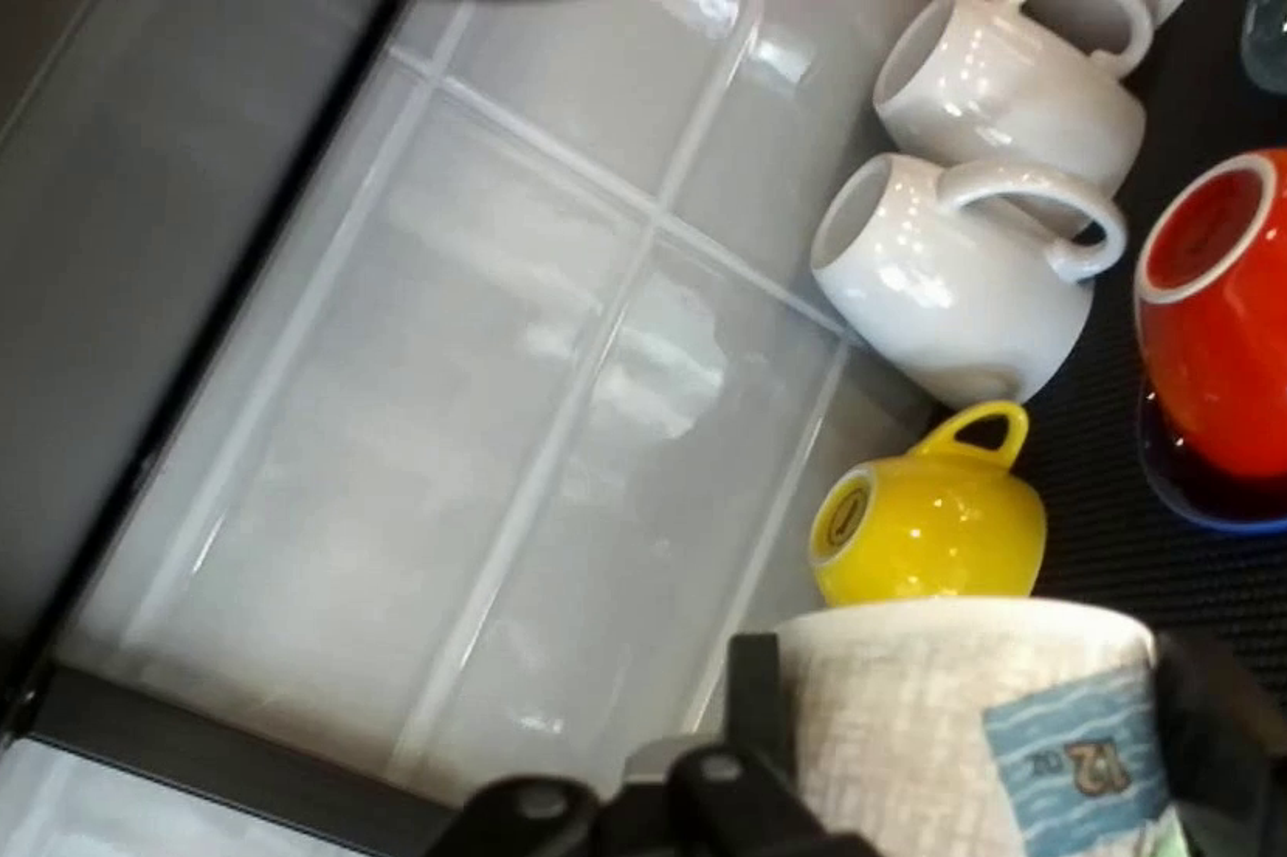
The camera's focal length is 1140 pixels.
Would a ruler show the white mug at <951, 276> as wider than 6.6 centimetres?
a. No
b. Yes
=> b. Yes
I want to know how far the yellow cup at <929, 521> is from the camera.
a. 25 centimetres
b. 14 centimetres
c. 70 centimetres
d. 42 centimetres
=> d. 42 centimetres
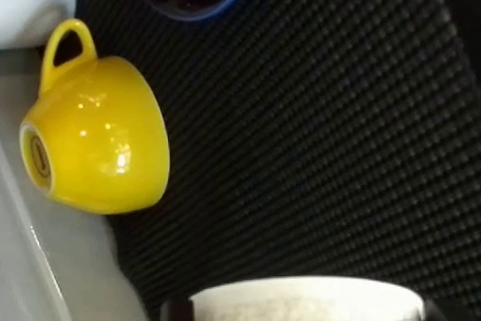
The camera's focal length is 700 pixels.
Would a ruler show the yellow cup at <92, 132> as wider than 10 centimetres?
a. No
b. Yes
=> a. No
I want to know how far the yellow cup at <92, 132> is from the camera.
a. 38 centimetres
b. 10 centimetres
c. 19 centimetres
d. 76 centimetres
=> a. 38 centimetres
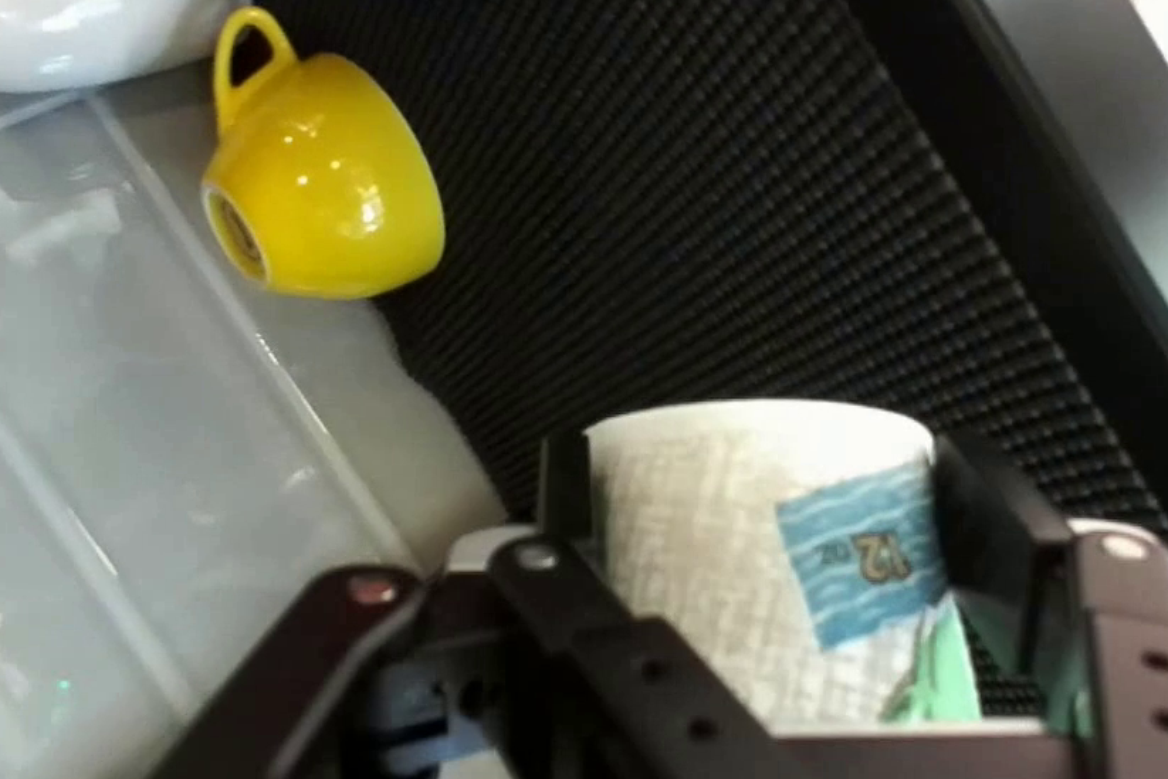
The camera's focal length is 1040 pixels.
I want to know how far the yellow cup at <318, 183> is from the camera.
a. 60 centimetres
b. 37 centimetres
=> b. 37 centimetres
